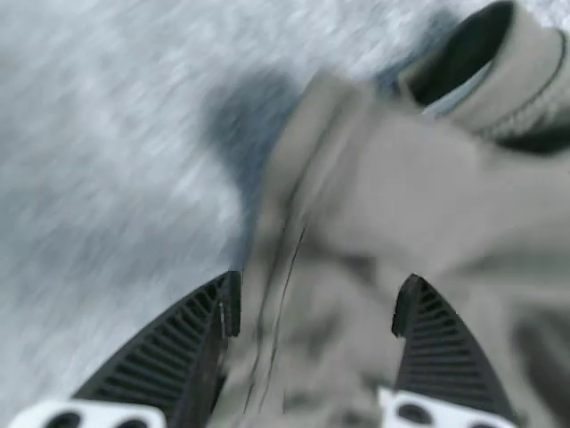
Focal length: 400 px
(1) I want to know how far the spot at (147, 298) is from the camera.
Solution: 16.1 centimetres
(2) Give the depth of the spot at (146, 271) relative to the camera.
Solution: 15.8 centimetres
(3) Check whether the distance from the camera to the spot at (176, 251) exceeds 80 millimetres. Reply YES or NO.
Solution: YES
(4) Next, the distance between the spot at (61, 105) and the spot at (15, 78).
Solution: 1.7 centimetres
